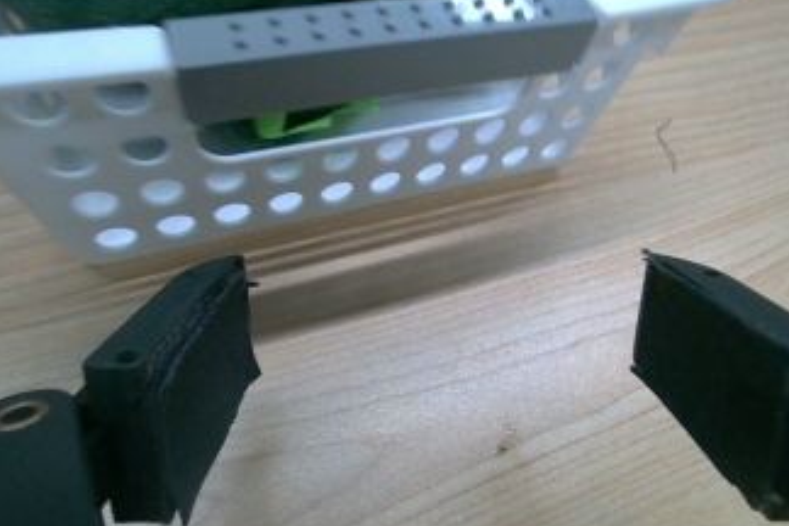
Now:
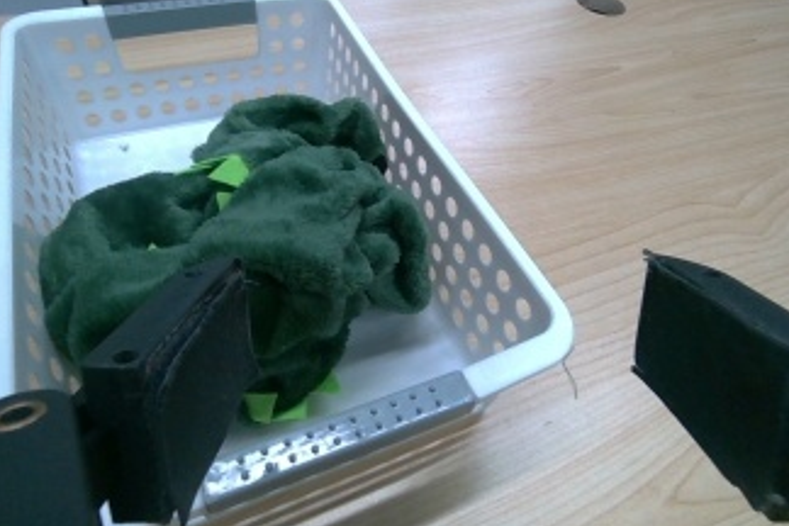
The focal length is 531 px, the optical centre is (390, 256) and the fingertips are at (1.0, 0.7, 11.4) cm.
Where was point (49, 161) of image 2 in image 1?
out of view
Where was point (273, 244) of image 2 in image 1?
out of view
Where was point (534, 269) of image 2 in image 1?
out of view
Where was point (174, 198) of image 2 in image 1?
out of view
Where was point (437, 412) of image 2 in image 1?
[546, 24]
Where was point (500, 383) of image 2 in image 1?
[639, 13]
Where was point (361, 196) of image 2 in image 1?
out of view
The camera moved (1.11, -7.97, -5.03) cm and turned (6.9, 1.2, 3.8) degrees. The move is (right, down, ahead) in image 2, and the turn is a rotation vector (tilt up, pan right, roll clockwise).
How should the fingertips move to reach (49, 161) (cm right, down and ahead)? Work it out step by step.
Same point in image 1: out of view, so can't triangulate
Estimated depth ≈ 24.9 cm
Right of the camera = (x − centre x) × depth ÷ focal length = (49 − 390) × 24.9 ÷ 531 = -16.0 cm
Down from the camera = (y − centre y) × depth ÷ focal length = (161 − 256) × 24.9 ÷ 531 = -4.5 cm
Offset = (right, down, depth) − fingertips = (-16.0, -4.5, 24.9) − (1.0, 0.7, 11.4) = (-17.0, -5.2, 13.5) cm
Between the fingers? no
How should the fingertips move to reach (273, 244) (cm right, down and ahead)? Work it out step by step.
Same point in image 1: out of view, so can't triangulate
Estimated depth ≈ 16.5 cm
Right of the camera = (x − centre x) × depth ÷ focal length = (273 − 390) × 16.5 ÷ 531 = -3.6 cm
Down from the camera = (y − centre y) × depth ÷ focal length = (244 − 256) × 16.5 ÷ 531 = -0.4 cm
Offset = (right, down, depth) − fingertips = (-3.6, -0.4, 16.5) − (1.0, 0.7, 11.4) = (-4.6, -1.1, 5.1) cm
Between the fingers? no
